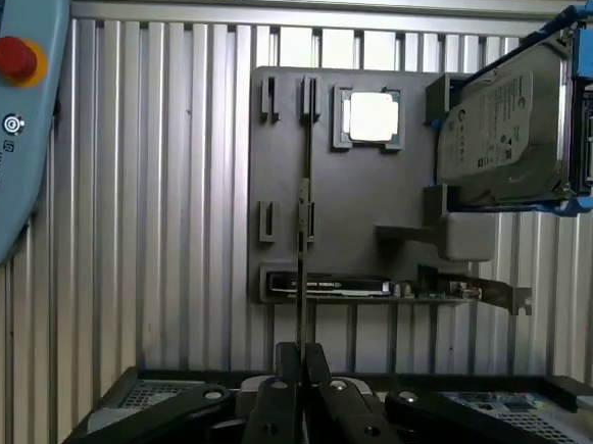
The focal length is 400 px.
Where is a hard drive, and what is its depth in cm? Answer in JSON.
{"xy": [512, 147], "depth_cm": 26.6}
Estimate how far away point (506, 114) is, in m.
0.272
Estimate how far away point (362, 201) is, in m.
0.371
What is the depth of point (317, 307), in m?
0.380
